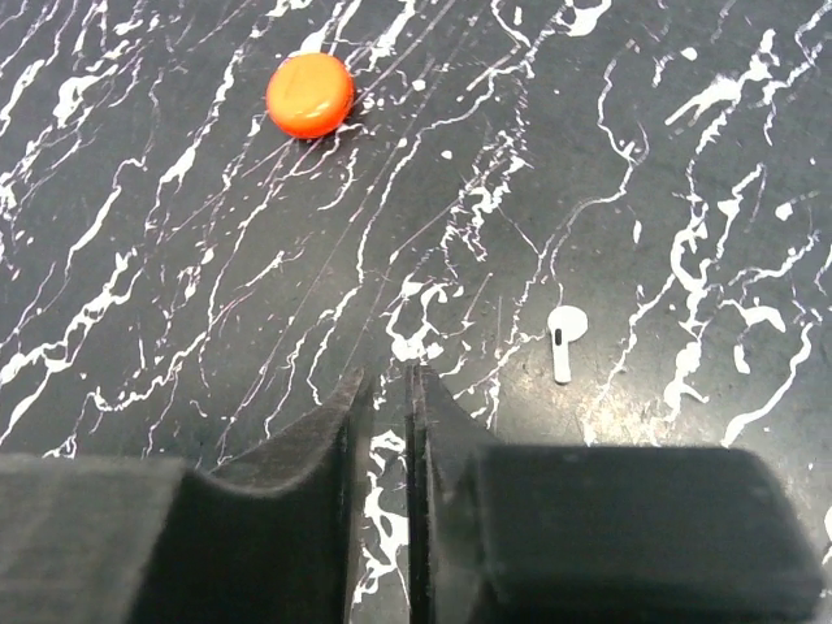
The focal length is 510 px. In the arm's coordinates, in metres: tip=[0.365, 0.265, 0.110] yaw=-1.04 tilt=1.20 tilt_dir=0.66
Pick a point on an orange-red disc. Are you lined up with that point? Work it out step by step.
Orange-red disc: at (310, 90)
Spot straight below the gripper: (455, 410)
Offset right in the image ≈ -0.069 m
Offset up in the image ≈ 0.170 m
Image right, in the arm's axes = (cos(yaw), sin(yaw)) = (cos(-1.04), sin(-1.04)) = (0.506, -0.862)
Image up, in the arm's axes = (-sin(yaw), cos(yaw)) = (0.862, 0.506)
Move = offset right * image right + offset up * image up = -0.069 * (0.506, -0.862) + 0.170 * (0.862, 0.506) = (0.112, 0.145) m
New position = tip + move = (0.365, 0.265) + (0.112, 0.145) = (0.477, 0.410) m
Distance to move = sqrt(0.112^2 + 0.145^2) = 0.183 m
Lined up (within 0.02 m)? 0.183 >= 0.02, so no
